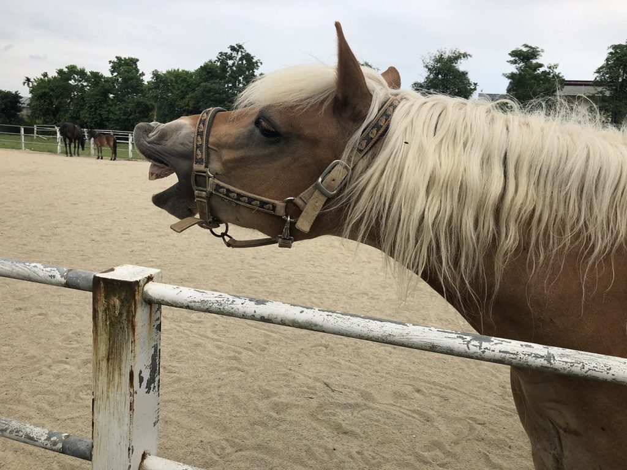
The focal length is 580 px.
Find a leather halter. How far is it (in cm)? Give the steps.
Location: (264, 204)
Edge pixels: (171, 226), (387, 130)
Size in the image = sqrt((387 - 171)^2 + (226 - 130)^2) = 236 px
True size: about 46.4 cm
Depth = focal length * true size / size in the image = 580 * 46.4 / 236 = 114.0 cm
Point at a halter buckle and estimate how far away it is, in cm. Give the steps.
Location: (327, 174)
Edge pixels: (322, 193), (345, 161)
Size in the image = sqrt((345 - 322)^2 + (193 - 161)^2) = 39 px
True size: about 7.2 cm
Depth = focal length * true size / size in the image = 580 * 7.2 / 39 = 107.1 cm
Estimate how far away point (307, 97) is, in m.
1.140
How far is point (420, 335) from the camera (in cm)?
81.0
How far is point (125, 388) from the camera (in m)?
0.899
